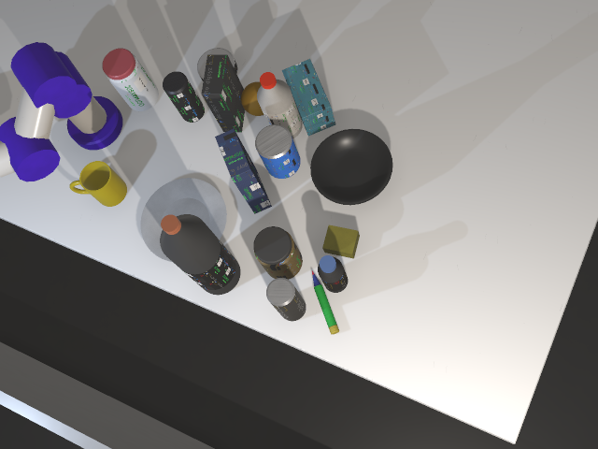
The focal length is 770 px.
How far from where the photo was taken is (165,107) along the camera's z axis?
1705mm

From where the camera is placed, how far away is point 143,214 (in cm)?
160.8

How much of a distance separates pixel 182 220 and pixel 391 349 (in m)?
0.465

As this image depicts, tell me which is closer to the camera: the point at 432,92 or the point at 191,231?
the point at 191,231

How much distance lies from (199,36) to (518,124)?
0.733m

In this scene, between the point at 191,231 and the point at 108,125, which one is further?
the point at 108,125

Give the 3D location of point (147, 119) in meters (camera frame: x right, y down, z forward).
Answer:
(-0.336, -0.232, 1.703)

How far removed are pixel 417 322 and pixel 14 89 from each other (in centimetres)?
106.9

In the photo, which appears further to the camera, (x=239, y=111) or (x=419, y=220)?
(x=239, y=111)

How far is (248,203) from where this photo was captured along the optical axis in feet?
5.008

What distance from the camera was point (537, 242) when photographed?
1467 mm

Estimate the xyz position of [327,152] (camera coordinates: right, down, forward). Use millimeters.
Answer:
(59, -149, 1582)

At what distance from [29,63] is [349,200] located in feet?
2.197

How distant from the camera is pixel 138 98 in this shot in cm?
165.6

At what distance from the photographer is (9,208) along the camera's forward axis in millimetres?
1687

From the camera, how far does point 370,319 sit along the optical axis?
1.473m

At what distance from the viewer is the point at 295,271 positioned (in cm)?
150.5
